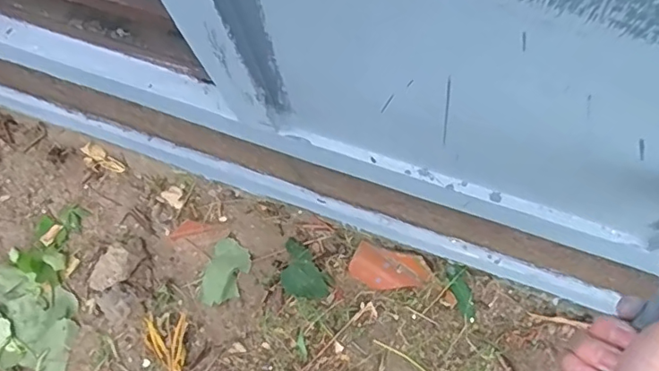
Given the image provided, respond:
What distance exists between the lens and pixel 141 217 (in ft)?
3.915

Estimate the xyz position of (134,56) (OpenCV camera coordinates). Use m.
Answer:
(-0.227, -0.150, 0.625)

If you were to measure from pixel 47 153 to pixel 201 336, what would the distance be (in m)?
0.574

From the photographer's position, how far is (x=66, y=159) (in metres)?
1.238

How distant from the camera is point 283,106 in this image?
0.543m

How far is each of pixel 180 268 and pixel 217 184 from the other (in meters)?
0.206

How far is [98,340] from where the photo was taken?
3.786ft

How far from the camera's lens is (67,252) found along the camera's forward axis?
1.193 meters

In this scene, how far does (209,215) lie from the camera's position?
1.186 meters

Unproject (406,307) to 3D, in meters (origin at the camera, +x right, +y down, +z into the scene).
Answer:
(0.161, 0.255, 1.116)

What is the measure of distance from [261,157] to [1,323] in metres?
0.770

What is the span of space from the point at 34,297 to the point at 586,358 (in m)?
1.189

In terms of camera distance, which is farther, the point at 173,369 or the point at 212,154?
the point at 173,369

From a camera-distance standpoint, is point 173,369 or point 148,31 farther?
point 173,369

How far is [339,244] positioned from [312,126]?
0.626 m

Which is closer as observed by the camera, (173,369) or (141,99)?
(141,99)

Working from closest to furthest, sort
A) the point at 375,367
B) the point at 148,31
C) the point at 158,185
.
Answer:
1. the point at 148,31
2. the point at 375,367
3. the point at 158,185

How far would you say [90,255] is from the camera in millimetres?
1191

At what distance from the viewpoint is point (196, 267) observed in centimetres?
119.3

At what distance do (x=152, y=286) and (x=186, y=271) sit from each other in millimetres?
78

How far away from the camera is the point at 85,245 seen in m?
1.194

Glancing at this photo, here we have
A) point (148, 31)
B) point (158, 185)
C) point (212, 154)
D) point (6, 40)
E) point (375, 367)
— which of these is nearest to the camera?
point (148, 31)

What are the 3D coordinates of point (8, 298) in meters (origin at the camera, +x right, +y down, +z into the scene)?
(-0.710, 0.251, 1.186)
